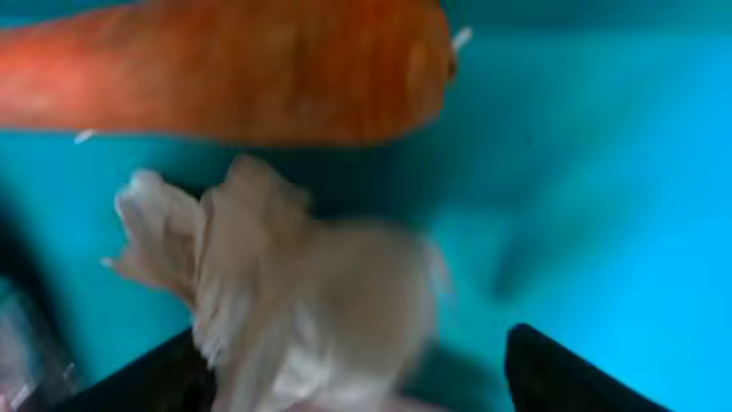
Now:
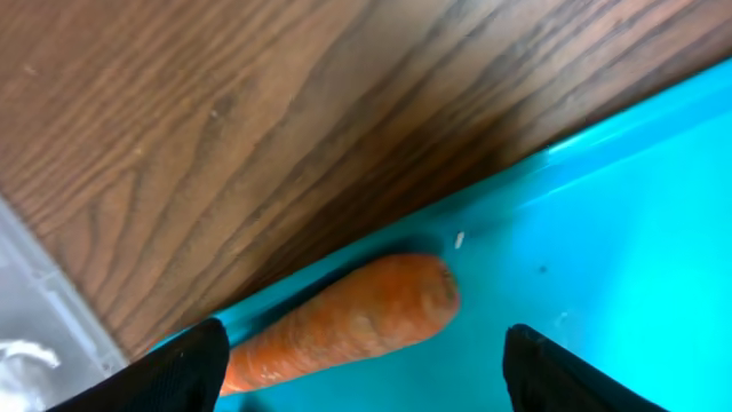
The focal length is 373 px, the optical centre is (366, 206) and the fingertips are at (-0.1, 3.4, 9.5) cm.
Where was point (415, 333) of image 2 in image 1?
[364, 117]
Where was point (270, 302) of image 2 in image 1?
out of view
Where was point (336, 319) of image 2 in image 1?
[225, 24]
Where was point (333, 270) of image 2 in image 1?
out of view
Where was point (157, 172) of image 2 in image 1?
out of view
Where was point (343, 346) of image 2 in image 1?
[215, 83]
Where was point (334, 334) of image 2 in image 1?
[208, 50]
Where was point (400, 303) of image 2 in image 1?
[373, 38]
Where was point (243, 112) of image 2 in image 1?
out of view
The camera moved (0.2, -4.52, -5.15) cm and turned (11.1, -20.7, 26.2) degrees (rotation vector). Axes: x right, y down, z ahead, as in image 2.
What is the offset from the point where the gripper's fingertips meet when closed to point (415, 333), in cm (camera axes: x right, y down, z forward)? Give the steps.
Same point in image 1: (364, 117)
Lens distortion: small
Without the rotation = (364, 117) rotated by (-11.1, 20.7, -26.2) degrees = (473, 166)
Shift in y = 166 − 333 = -167 px
Pixels from centre = 166 − 206 = -40 px
Depth = (focal length × move down − pixels from centre × move ahead) ÷ shift = (373 × (-4.52) − (-40) × (-5.15)) ÷ (-167) = (-1685.96 − 206) ÷ (-167) = -1891.96 ÷ (-167) = 11.3 cm
Right of the camera = (x − centre x) × depth ÷ focal length = (415 − 366) × 11.3 ÷ 373 = 1.5 cm
Down from the camera = (y − centre y) × depth ÷ focal length = (333 − 206) × 11.3 ÷ 373 = 3.8 cm
From the fingertips = (right, down, depth) − fingertips = (1.5, 3.8, 11.3) − (-0.1, 3.4, 9.5) = (1.6, 0.4, 1.8) cm
Is that point where the fingertips would close? maybe
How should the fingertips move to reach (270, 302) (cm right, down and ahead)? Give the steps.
Same point in image 1: out of view, so can't triangulate
Depth by eye ≈ 14.3 cm
Right of the camera = (x − centre x) × depth ÷ focal length = (270 − 366) × 14.3 ÷ 373 = -3.7 cm
Down from the camera = (y − centre y) × depth ÷ focal length = (302 − 206) × 14.3 ÷ 373 = 3.7 cm
From the fingertips = (right, down, depth) − fingertips = (-3.7, 3.7, 14.3) − (-0.1, 3.4, 9.5) = (-3.6, 0.3, 4.8) cm
Is that point where the fingertips would close? no
